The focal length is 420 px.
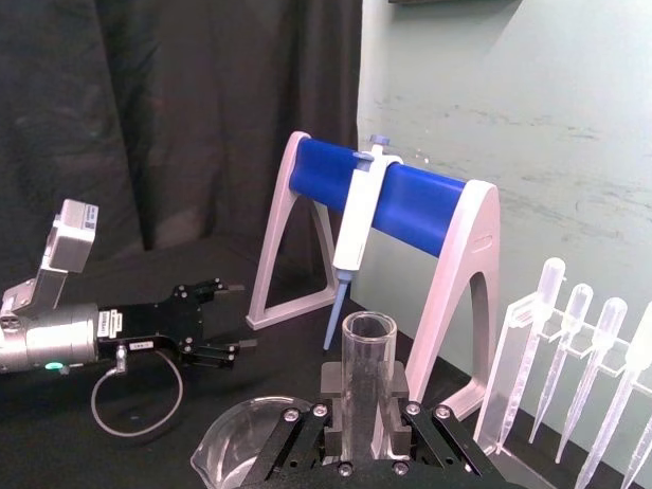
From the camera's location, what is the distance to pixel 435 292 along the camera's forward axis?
363 millimetres

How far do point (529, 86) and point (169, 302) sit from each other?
626mm

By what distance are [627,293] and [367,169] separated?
0.508 meters

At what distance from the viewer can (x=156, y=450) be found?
1.399ft

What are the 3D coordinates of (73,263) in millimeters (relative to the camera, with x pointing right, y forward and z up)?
(-192, 317, -14)

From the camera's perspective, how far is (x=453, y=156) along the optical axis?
81.3 cm

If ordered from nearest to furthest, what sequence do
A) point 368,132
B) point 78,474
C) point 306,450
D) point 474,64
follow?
point 306,450 → point 78,474 → point 474,64 → point 368,132

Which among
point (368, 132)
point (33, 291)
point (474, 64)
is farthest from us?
point (368, 132)

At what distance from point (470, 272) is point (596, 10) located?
0.474 metres

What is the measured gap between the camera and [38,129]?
65.4 centimetres

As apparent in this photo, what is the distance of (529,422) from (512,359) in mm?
163

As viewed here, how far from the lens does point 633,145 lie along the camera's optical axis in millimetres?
575

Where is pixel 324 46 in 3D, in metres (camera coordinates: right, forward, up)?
(-0.003, 0.842, 0.403)

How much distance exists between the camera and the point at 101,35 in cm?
65.2

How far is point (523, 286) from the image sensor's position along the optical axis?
0.775 metres

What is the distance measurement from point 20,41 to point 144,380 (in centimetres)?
51.5

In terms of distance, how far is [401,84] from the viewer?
2.830ft

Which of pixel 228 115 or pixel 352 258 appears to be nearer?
pixel 352 258

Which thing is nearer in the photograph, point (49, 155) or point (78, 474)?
point (78, 474)

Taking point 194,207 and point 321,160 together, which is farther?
point 194,207

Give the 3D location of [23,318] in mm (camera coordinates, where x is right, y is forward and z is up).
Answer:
(-258, 355, -63)

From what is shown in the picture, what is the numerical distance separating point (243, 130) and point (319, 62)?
20.7 cm

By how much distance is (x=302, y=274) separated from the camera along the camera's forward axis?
76.9 centimetres
